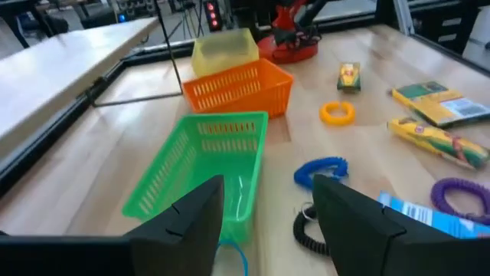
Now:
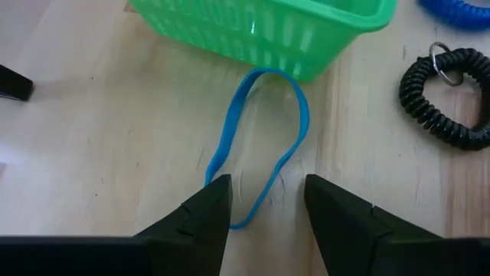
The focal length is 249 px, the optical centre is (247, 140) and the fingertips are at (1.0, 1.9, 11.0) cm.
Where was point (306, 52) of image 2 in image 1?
[232, 231]
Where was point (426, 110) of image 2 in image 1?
[309, 242]
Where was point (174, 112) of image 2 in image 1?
out of view
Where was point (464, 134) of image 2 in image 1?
[326, 249]
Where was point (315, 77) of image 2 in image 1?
[246, 240]
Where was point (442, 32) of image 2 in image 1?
[311, 193]
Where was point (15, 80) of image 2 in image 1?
out of view
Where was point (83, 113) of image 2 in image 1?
out of view
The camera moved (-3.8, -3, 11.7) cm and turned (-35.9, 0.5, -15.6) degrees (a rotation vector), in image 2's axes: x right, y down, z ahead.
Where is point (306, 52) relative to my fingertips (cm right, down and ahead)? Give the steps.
Same point in image 1: (232, 231)
Lens distortion: small
With the camera's turn undone = (232, 231) rotated by (35.9, -0.5, 15.6) degrees = (228, 64)
Shift in x = 228 - 306 = -78 px
Pixels from centre = 228 - 247 = -19 px
Depth = (focal length · move right - pixels from centre · move ahead) / shift = (249 · (-3.8) - (-19) · 11.7) / (-78) = (-946.2 - (-222.3)) / (-78) = -723.9 / (-78) = 9.3 cm
Right of the camera = (x - centre x) · depth / focal length = (306 - 247) · 9.3 / 249 = 2.2 cm
Down from the camera = (y - centre y) · depth / focal length = (52 - 140) · 9.3 / 249 = -3.3 cm
Offset = (right, down, depth) - fingertips = (2.2, -3.3, 9.3) - (1.0, 1.9, 11.0) = (1.2, -5.2, -1.7) cm
Would closing now pinch that exact spot? no
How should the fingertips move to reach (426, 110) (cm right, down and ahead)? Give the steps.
Same point in image 1: (309, 242)
Lens distortion: small
With the camera's turn undone = (309, 242) rotated by (35.9, -0.5, 15.6) degrees = (296, 93)
Shift in x = 296 - 426 = -130 px
Pixels from centre = 296 - 247 = 49 px
Depth = (focal length · move right - pixels from centre · move ahead) / shift = (249 · (-3.8) - 49 · 11.7) / (-130) = (-946.2 - 573.3) / (-130) = -1519.5 / (-130) = 11.7 cm
Right of the camera ≈ 8.6 cm
Down from the camera ≈ -1.4 cm
Offset = (right, down, depth) - fingertips = (8.6, -1.4, 11.7) - (1.0, 1.9, 11.0) = (7.6, -3.3, 0.7) cm
Would closing now pinch that exact spot? no
